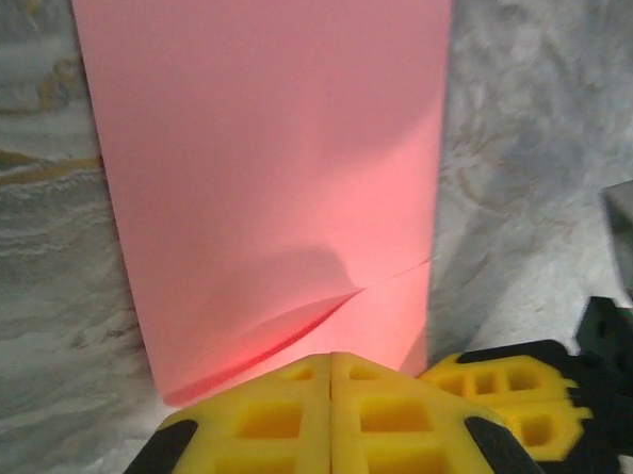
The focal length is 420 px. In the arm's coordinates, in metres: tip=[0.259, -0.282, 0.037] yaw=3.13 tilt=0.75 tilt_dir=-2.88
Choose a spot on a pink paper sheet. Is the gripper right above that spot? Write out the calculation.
Pink paper sheet: pixel (268, 95)
Where the gripper would land: (269, 335)
Offset right in the image ≈ 0.001 m
Offset up in the image ≈ 0.061 m
Image right, in the arm's axes = (cos(yaw), sin(yaw)) = (cos(3.13), sin(3.13)) = (-1.000, 0.012)
Image up, in the arm's axes = (-sin(yaw), cos(yaw)) = (-0.012, -1.000)
Move = offset right × image right + offset up × image up = 0.001 × (-1.000, 0.012) + 0.061 × (-0.012, -1.000) = (-0.002, -0.061) m
New position = tip + move = (0.259, -0.282) + (-0.002, -0.061) = (0.257, -0.343) m
Length of the move = √((-0.002)² + (-0.061)²) = 0.061 m
Lined up (within 0.02 m)? 0.061 ≥ 0.02, so no
